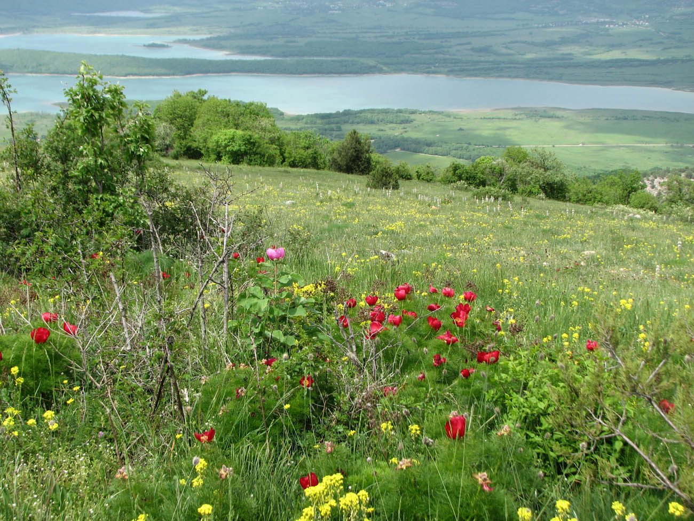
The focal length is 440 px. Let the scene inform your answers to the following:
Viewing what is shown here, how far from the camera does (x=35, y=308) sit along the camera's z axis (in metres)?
4.47

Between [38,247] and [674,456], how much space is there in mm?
5828

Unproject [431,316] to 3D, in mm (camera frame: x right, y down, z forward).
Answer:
(650, 433, 3377)

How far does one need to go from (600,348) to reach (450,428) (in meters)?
1.42

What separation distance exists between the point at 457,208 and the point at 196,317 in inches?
724

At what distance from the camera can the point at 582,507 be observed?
177 centimetres

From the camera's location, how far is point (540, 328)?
175 inches

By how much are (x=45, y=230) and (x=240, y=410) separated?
430 cm

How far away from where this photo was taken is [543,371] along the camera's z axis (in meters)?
2.53

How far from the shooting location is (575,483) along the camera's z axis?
2.11m

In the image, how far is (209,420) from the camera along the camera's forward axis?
2.45m

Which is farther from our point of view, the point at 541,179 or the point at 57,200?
the point at 541,179

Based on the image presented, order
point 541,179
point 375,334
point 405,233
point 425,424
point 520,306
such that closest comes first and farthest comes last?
point 425,424 < point 375,334 < point 520,306 < point 405,233 < point 541,179

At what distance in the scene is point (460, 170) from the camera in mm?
69750

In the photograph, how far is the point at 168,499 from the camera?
177 cm

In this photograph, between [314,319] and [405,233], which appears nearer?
[314,319]

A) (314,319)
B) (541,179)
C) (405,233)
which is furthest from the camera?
(541,179)

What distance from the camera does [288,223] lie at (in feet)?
39.7

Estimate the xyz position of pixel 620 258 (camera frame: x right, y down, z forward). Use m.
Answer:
(7.00, -0.04, 11.20)

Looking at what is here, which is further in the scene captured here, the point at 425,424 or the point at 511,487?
the point at 425,424

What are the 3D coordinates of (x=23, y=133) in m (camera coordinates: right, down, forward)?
(-4.67, -1.83, 6.32)

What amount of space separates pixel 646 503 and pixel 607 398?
0.56 m

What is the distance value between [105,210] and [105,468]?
4306mm
